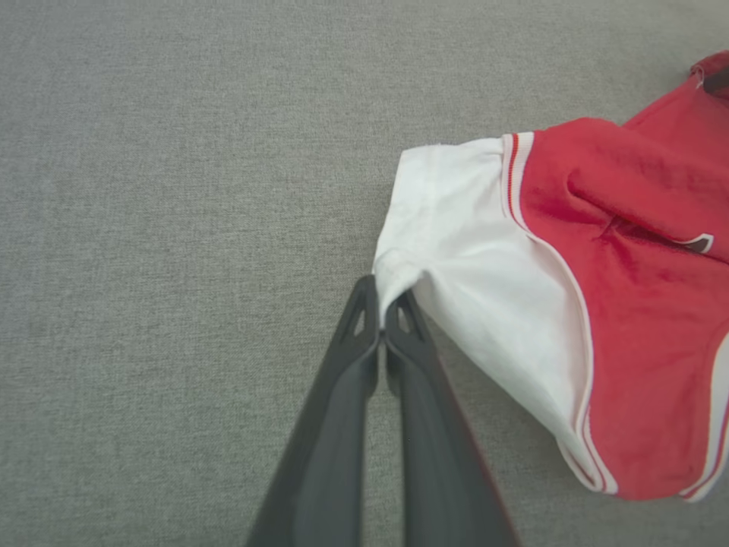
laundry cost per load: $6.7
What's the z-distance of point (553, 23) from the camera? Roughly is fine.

27cm

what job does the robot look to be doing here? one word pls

Folding

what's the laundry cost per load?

It's $6.7 per load.

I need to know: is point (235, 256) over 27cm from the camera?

No

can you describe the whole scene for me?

A gripper is pinching the white part of a red and white piece of clothing. The clothing lies crumpled on a plain grey surface, toward the right of the view, and runs out of frame.

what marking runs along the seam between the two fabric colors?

thin stripes

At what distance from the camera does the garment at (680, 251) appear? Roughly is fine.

19cm

